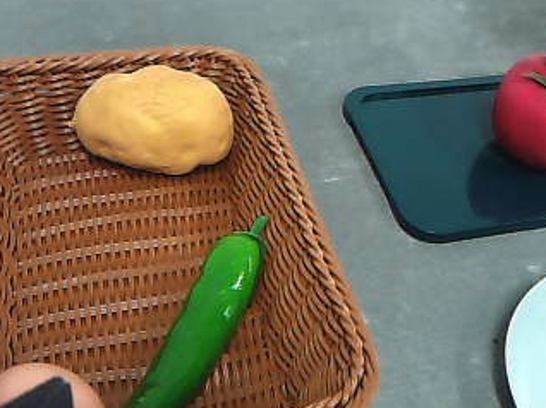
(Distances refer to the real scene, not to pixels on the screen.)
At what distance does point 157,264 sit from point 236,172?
0.082 meters

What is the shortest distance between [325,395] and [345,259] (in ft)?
0.437

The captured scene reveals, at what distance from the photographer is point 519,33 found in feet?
2.290

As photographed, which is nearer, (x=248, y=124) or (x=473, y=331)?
(x=473, y=331)

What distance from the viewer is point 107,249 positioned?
0.469 meters

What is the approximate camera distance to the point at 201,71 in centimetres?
52.2

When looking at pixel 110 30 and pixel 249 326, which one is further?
pixel 110 30

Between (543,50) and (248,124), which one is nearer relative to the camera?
(248,124)

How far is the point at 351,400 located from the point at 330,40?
0.399 metres

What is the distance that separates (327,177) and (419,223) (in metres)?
0.075

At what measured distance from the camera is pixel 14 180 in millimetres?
505

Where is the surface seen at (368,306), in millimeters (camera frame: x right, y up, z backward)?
(56, -61, -460)

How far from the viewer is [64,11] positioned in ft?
2.198

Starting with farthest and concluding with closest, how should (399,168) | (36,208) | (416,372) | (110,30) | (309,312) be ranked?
(110,30), (399,168), (36,208), (416,372), (309,312)

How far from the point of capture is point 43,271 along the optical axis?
1.492 feet

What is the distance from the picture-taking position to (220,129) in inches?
19.35

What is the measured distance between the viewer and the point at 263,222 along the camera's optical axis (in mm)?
450

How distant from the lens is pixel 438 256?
49.2cm

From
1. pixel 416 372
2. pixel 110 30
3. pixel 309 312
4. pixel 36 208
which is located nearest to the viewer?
pixel 309 312

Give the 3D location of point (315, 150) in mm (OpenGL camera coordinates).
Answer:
(30, 39, -561)

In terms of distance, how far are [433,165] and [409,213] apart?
0.057 meters

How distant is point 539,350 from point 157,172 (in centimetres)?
25.6

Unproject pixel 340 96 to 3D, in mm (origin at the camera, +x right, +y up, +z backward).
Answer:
(53, 85, -611)
